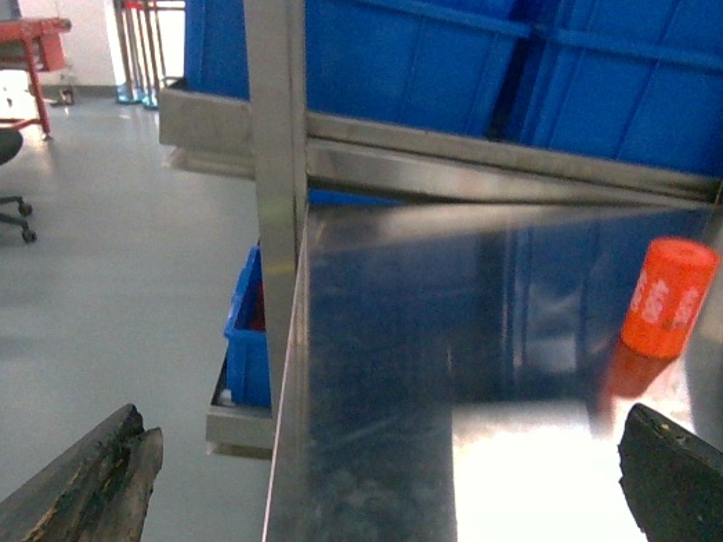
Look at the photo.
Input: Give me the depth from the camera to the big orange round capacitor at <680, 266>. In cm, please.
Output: It's about 39.5 centimeters away.
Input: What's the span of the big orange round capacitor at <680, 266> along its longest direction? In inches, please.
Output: My estimate is 3.6 inches.
